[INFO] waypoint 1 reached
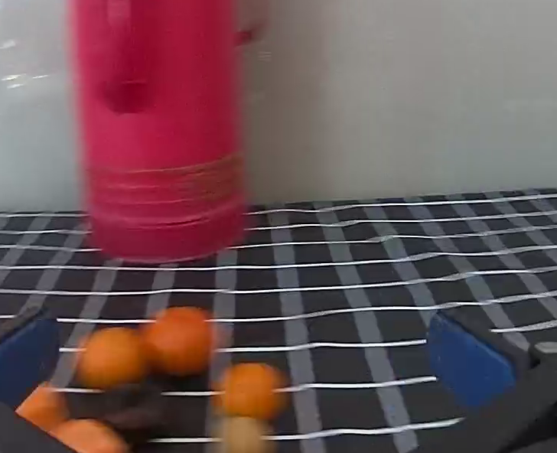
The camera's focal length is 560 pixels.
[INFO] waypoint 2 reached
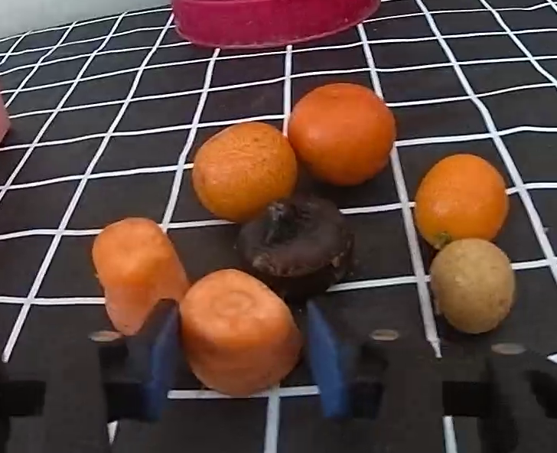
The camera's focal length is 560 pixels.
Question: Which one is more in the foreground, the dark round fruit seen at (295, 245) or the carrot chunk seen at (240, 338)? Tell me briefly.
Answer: The carrot chunk.

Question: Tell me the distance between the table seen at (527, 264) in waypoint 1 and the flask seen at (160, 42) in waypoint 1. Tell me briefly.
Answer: roughly 33.8 centimeters

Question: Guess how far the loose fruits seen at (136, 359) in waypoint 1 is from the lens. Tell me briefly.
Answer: 29.1 centimeters, roughly.

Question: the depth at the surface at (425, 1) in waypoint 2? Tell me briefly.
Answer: The surface at (425, 1) in waypoint 2 sits about 37.1 centimeters away.

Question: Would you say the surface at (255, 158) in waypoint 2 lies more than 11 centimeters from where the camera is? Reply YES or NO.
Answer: YES.

